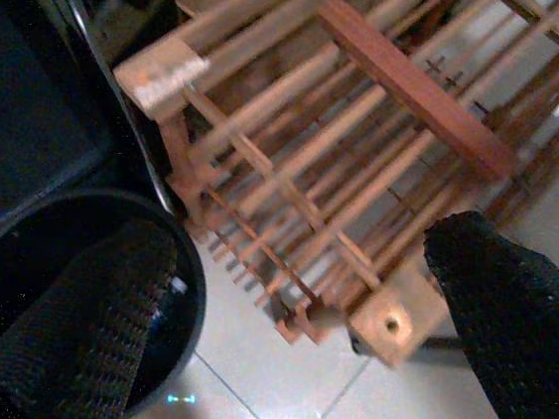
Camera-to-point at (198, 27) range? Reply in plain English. Roughly 0.243 m.
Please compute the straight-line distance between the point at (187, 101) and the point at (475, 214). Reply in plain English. Approximately 0.192 m.
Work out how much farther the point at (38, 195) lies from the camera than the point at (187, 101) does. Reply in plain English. Close to 0.189 m.
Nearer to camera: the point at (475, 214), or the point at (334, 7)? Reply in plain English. It's the point at (475, 214).
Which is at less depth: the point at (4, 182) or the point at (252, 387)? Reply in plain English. I'd say the point at (4, 182).
